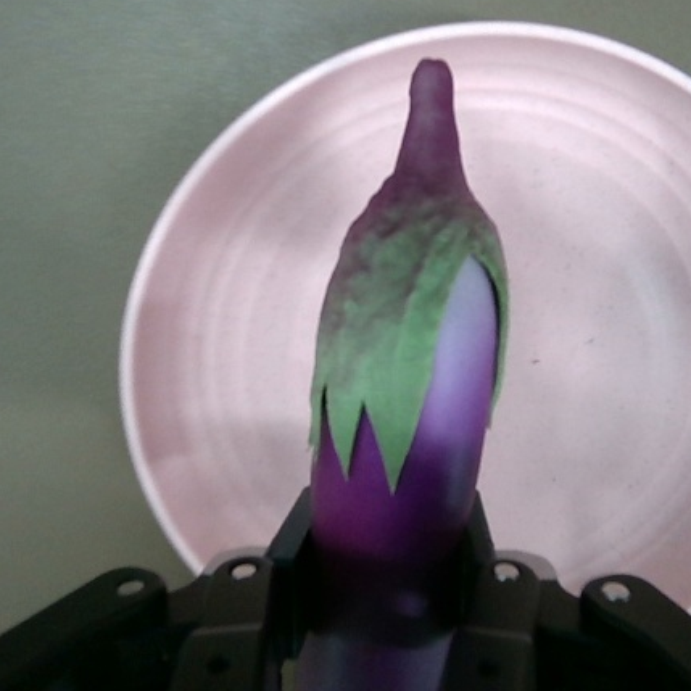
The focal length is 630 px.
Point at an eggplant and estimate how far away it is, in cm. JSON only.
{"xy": [411, 337], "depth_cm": 10.3}
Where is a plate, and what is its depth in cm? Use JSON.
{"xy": [657, 426], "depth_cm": 20.0}
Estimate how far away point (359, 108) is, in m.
0.162
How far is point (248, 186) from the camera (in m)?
0.164
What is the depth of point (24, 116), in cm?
17.3
